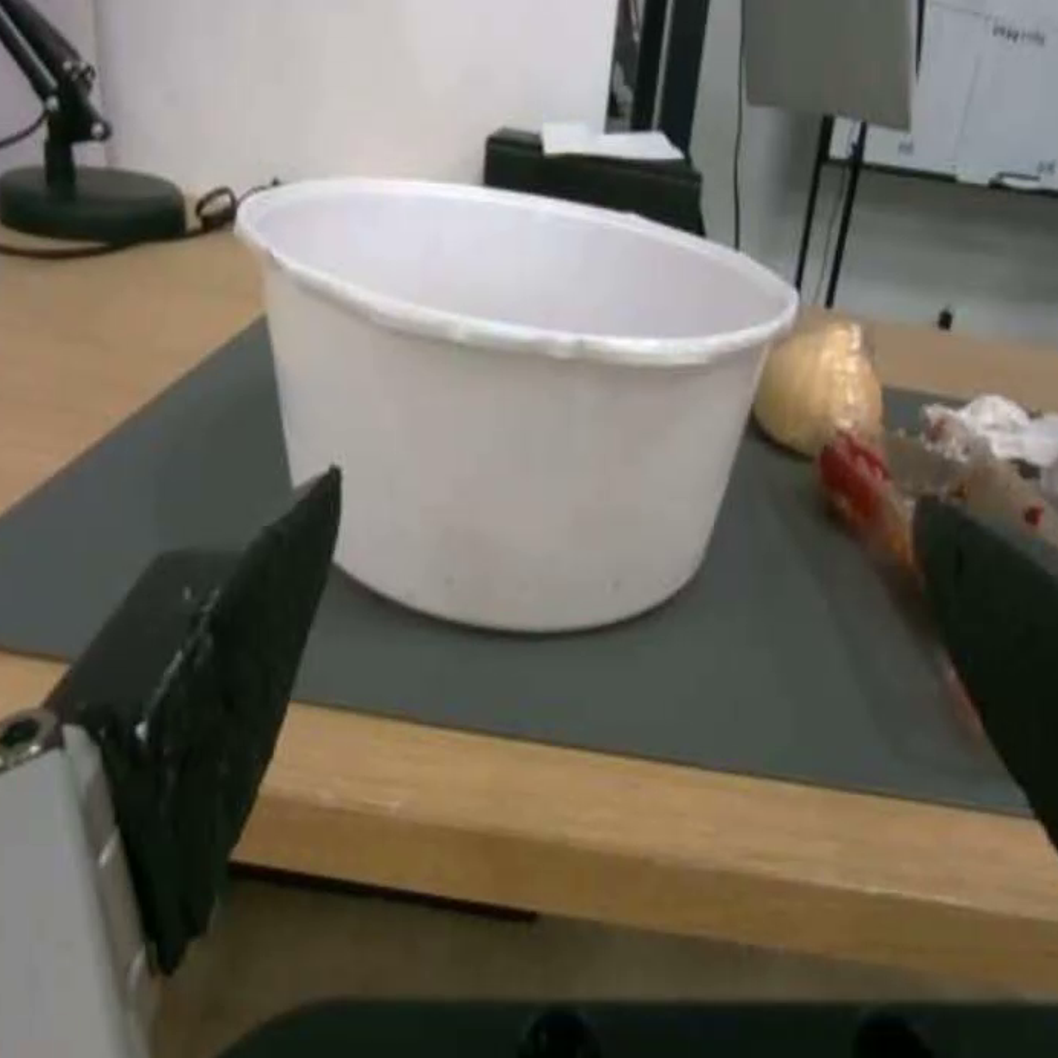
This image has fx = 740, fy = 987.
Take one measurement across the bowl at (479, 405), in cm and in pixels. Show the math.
Actual size ≈ 16.9 cm
Edge pixels: (274, 364), (736, 457)
Size in the image = √((736 − 274)² + (457 − 364)²) = 471 px
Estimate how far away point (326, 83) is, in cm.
76.4
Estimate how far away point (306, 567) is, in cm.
11.6
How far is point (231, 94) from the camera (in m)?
0.770
